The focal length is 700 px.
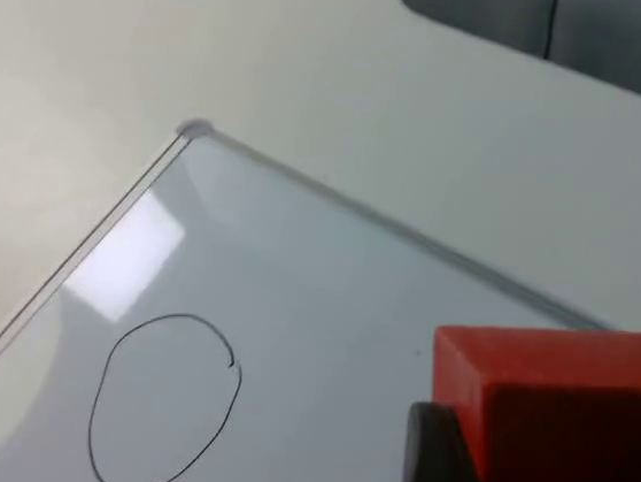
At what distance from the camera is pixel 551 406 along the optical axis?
0.292 ft

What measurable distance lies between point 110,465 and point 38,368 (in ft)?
0.316

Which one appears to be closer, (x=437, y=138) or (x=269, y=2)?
(x=437, y=138)

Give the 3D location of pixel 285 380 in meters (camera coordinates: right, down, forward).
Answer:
(-0.024, 0.095, 0.474)

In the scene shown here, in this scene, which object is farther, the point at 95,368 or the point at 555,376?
the point at 95,368

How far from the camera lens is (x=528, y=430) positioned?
89 millimetres

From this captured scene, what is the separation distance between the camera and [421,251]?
50.9cm

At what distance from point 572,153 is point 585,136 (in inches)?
0.77

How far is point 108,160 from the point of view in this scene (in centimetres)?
60.1

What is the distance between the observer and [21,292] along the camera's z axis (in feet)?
1.794

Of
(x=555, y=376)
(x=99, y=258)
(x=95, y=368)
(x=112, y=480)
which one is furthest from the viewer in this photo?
(x=99, y=258)

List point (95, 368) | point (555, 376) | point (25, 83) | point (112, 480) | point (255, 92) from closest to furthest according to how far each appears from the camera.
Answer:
point (555, 376)
point (112, 480)
point (95, 368)
point (255, 92)
point (25, 83)

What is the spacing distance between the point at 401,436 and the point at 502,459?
14.50 inches

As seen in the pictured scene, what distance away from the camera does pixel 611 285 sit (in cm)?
47.8

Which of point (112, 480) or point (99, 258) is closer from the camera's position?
point (112, 480)

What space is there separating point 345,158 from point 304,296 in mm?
127

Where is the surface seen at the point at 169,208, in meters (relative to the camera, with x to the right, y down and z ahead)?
(-0.120, -0.025, 0.561)

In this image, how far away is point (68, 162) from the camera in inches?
23.84

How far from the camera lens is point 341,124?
0.584 meters

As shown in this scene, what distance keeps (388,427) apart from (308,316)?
9.7cm

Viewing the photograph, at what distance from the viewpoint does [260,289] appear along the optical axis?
1.683ft

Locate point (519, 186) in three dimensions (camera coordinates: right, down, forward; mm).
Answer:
(150, -41, 528)

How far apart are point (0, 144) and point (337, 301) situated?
0.343m
